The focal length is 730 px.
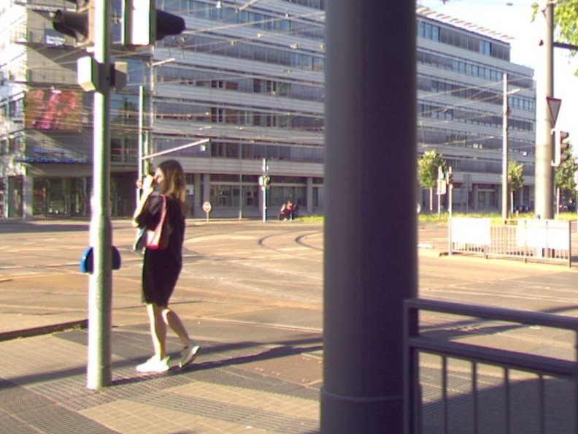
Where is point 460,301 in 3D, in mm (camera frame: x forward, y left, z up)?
(10584, -2549, -1228)

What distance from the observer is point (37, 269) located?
18218 millimetres

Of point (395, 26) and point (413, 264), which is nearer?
point (395, 26)

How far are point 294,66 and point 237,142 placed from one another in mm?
10492

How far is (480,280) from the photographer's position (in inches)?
536

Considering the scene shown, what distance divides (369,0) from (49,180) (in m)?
73.6

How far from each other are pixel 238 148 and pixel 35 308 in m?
63.8

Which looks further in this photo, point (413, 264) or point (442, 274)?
point (413, 264)

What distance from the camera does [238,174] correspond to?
244ft

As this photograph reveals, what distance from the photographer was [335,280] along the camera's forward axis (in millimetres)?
14268

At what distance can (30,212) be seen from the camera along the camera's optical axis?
224 feet

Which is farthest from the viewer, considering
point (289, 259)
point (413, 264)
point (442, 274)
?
point (289, 259)

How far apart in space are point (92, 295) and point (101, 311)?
6.89 ft

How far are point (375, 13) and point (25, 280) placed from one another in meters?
13.6

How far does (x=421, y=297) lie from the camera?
11.0 metres

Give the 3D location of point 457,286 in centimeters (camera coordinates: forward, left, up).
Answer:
(1250, -294, -119)

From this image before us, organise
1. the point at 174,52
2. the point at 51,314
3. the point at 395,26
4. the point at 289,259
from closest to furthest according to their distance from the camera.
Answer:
the point at 395,26 → the point at 51,314 → the point at 289,259 → the point at 174,52

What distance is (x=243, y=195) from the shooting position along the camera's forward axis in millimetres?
76352

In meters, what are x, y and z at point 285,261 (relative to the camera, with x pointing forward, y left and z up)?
(19.42, 0.01, -1.13)

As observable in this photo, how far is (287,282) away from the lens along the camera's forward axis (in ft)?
46.0

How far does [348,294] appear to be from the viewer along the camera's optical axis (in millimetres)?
11778

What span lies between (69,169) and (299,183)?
22.7 m

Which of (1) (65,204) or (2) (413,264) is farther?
(1) (65,204)
